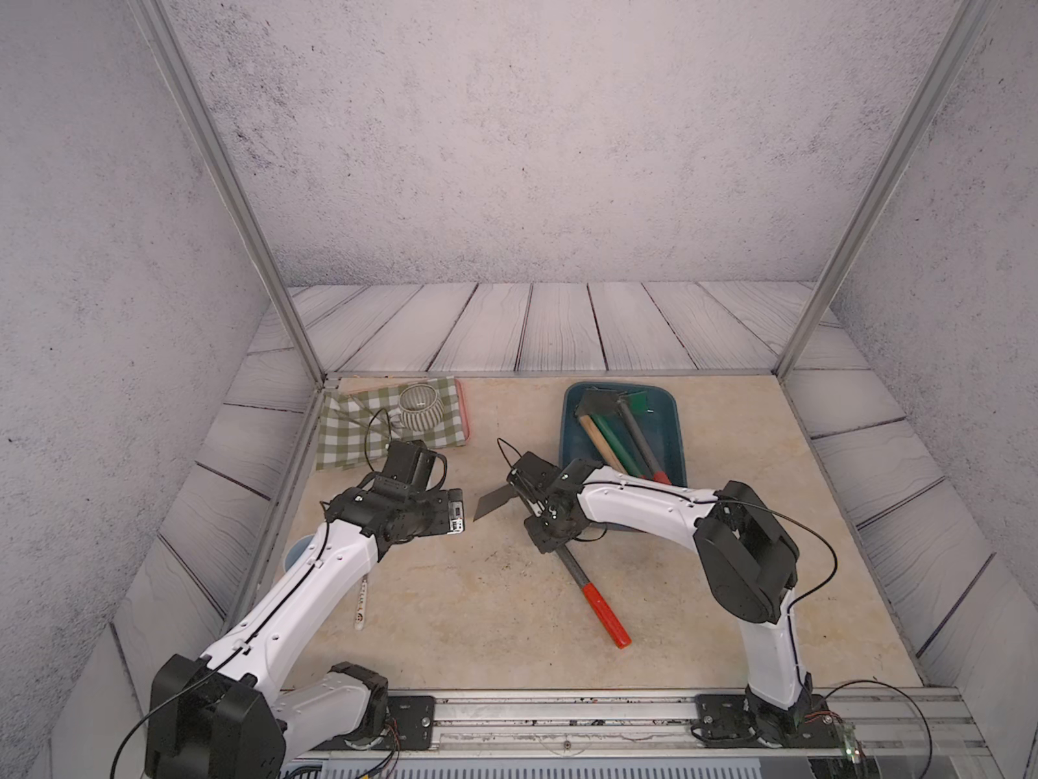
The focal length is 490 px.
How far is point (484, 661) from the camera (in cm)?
81.2
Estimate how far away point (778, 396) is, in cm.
119.3
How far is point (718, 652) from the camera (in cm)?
81.5
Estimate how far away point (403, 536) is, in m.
0.61
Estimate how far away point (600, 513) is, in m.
0.63
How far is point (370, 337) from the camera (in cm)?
119.0
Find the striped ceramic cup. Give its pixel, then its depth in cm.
(421, 409), 106.2 cm
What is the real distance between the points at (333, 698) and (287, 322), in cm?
82.2
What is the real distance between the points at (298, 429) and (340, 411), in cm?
14.0
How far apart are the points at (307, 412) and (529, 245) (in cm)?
68.6
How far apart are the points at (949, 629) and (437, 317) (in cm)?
111.4
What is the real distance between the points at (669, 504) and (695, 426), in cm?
61.8
